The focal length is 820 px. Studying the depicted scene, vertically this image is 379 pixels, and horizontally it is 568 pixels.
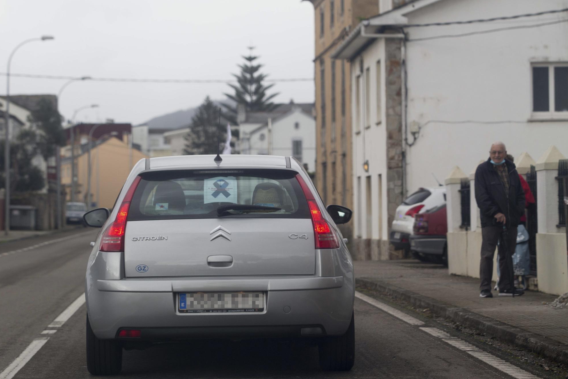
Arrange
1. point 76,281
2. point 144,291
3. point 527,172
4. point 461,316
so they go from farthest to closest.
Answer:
point 76,281
point 527,172
point 461,316
point 144,291

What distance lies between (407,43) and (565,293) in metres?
14.2

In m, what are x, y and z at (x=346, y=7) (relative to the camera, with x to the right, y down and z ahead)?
(2.27, -6.66, 29.83)

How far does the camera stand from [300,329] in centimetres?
537

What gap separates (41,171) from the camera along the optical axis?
54.4 m

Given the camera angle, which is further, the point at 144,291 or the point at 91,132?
the point at 91,132

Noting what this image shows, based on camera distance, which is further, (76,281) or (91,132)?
(91,132)

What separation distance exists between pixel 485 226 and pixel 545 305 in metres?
1.28

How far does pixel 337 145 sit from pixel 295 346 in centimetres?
2526

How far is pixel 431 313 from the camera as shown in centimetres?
950

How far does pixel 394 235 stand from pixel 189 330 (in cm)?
1328

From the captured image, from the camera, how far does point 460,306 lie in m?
9.27

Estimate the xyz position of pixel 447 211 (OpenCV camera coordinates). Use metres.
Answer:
(2.96, 0.40, 14.80)

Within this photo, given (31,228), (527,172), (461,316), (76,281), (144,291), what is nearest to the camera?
(144,291)

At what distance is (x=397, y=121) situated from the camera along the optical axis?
73.9 feet

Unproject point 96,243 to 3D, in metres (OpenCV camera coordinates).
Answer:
(-1.30, 0.37, 5.67)

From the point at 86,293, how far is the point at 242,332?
117 cm

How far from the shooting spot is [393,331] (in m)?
8.01

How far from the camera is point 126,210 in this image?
552 cm

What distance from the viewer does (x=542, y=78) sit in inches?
897

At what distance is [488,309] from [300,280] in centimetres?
423

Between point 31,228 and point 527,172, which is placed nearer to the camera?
point 527,172

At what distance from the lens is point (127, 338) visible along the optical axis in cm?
538
